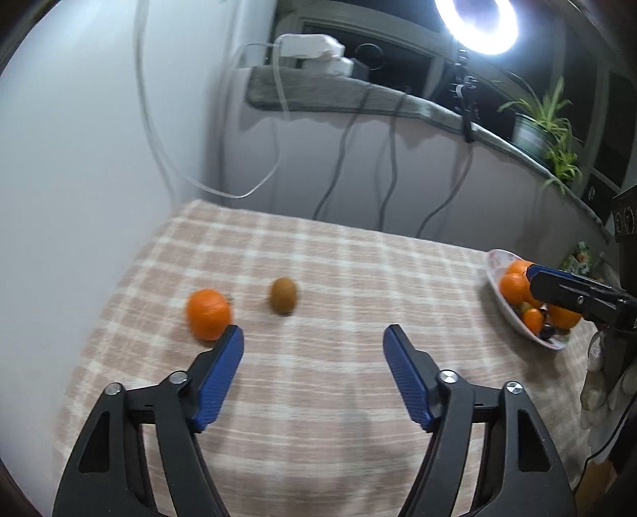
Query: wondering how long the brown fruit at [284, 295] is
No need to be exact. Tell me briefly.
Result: around 3 centimetres
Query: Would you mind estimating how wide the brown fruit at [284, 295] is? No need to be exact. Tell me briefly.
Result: roughly 2 centimetres
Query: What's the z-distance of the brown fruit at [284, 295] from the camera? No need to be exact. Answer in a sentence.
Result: It's 19 centimetres away.
